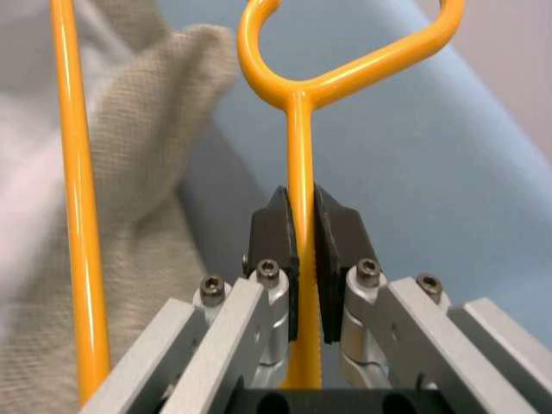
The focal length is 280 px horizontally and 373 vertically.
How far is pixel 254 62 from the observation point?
0.142 meters

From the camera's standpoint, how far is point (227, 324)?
0.222ft

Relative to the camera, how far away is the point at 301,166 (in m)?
0.124

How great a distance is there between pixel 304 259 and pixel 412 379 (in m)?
0.054

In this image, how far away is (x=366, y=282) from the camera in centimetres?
8.5

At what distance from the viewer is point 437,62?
427 millimetres

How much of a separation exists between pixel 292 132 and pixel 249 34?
5.2 centimetres

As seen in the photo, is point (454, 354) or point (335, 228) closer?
point (454, 354)

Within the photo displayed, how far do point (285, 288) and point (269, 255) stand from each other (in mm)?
13

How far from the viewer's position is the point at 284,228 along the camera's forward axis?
0.345 feet

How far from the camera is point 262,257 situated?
0.094 metres

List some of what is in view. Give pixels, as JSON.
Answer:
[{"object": "jacket fabric", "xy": [155, 172]}, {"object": "hook", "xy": [357, 74]}]

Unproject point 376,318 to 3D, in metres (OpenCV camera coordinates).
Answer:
(0.030, 0.024, 0.081)

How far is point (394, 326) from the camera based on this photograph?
0.074 metres

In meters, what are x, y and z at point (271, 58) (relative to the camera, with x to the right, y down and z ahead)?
(-0.004, -0.229, 0.566)

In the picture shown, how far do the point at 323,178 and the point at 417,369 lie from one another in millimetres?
486
